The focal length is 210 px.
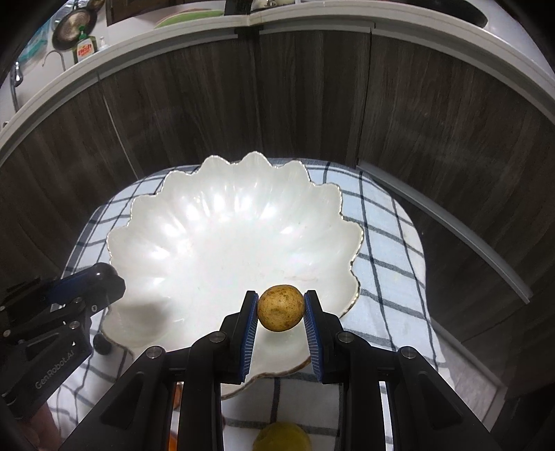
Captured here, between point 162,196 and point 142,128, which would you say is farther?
point 142,128

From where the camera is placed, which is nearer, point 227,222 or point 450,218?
point 227,222

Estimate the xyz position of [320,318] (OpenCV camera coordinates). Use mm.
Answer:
(18, 36, 90)

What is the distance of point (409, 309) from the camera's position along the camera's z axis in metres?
0.193

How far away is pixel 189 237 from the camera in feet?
0.890

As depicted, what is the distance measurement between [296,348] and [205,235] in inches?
7.48

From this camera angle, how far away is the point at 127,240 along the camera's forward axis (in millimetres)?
218

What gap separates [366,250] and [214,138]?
0.561 meters

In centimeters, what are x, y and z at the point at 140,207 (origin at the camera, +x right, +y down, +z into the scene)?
(-18.7, -4.2, 23.8)

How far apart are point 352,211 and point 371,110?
0.839ft

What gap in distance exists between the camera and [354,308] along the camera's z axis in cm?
20.3

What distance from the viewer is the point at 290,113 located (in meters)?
0.532

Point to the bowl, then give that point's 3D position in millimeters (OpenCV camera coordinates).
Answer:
(222, 236), at (-75, -3, 270)

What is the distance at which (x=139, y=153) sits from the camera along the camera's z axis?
1.455ft

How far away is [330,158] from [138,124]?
519 mm

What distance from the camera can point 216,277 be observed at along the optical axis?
233mm

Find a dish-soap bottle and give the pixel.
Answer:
[85, 47]

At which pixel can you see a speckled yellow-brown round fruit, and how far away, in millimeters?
(281, 308), 104 millimeters

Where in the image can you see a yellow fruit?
(283, 437)

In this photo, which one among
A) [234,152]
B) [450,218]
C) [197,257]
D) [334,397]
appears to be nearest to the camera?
[334,397]

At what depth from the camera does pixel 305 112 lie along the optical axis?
49.6 centimetres
